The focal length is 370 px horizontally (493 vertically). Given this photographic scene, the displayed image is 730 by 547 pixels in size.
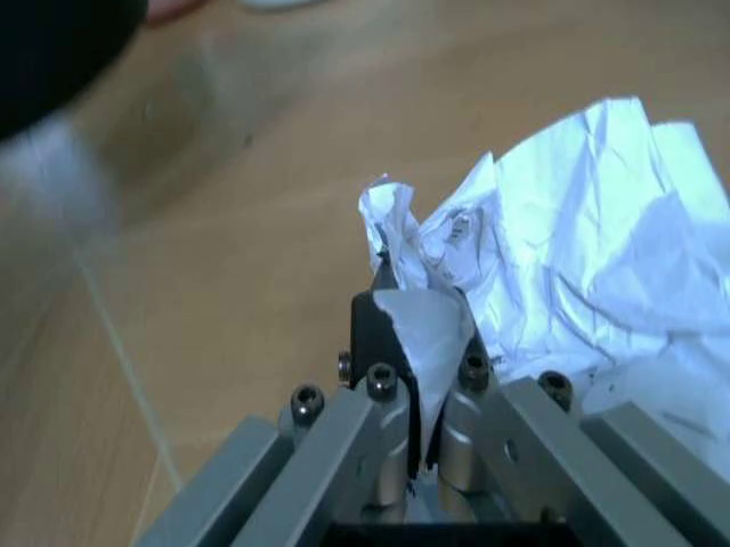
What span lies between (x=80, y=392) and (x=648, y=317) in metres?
0.314

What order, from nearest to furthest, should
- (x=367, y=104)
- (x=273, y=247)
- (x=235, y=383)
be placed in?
1. (x=235, y=383)
2. (x=273, y=247)
3. (x=367, y=104)

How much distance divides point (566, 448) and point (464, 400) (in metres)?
0.028

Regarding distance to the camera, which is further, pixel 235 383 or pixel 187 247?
pixel 187 247

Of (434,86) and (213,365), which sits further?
(434,86)

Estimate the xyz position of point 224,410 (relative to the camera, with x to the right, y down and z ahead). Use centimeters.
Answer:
(-7.7, 5.6, 20.3)

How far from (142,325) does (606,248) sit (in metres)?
0.278

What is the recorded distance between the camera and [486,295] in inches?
5.99

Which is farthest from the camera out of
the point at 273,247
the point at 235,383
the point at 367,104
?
the point at 367,104

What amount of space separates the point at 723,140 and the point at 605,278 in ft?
0.507

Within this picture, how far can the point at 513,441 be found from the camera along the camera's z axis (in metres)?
0.077

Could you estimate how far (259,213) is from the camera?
29.0 cm

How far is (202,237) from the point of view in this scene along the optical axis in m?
0.293

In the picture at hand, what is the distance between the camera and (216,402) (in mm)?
207

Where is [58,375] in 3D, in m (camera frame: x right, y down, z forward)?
(-0.211, 0.052, 0.250)

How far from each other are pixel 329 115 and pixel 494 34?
17.0 centimetres

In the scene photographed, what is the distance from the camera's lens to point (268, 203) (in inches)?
11.59

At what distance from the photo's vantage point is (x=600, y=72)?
280mm

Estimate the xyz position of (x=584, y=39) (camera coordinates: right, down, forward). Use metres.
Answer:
(0.190, -0.152, 0.310)

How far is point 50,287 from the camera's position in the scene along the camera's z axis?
30.9cm

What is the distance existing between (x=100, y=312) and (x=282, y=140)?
0.182 m

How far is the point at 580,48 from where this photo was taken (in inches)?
11.94

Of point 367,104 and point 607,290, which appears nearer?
point 607,290
